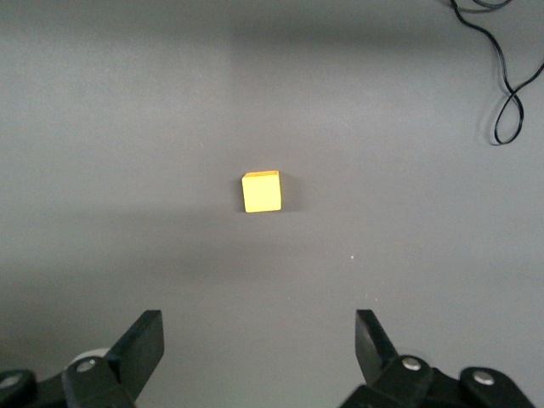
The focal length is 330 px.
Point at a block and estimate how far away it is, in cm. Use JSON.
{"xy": [261, 189], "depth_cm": 45.3}
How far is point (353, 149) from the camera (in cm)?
48.8
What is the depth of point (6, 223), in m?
0.529
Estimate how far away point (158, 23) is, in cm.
45.6
